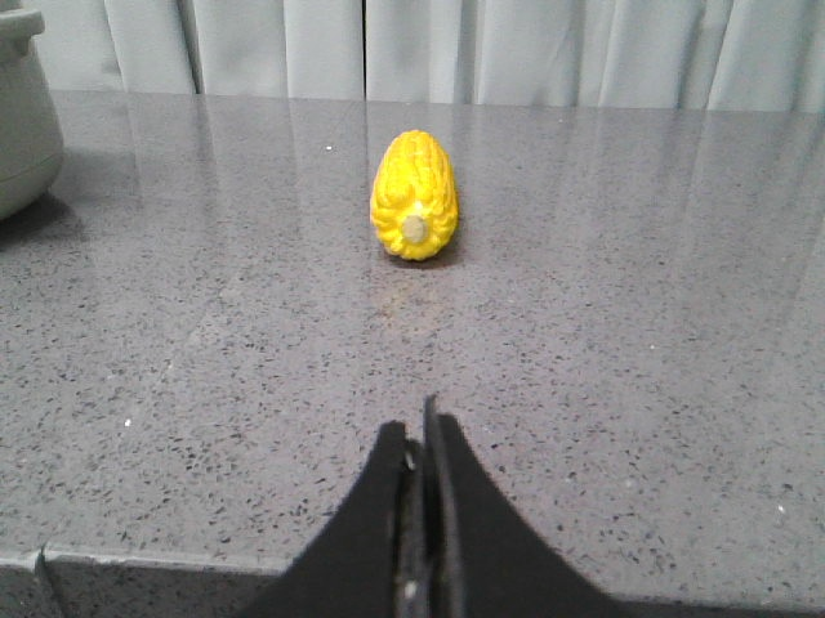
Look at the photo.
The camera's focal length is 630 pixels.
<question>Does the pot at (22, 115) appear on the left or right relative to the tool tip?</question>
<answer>left</answer>
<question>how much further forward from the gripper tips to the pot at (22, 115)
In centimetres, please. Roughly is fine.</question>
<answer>28 centimetres</answer>
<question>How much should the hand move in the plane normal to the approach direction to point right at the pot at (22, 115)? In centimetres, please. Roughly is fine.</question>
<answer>22 centimetres left, then 4 centimetres up</answer>
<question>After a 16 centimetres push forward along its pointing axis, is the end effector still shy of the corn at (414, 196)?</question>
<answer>yes</answer>
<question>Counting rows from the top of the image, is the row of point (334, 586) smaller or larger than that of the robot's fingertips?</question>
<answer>larger</answer>
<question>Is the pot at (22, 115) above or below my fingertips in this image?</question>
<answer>above</answer>
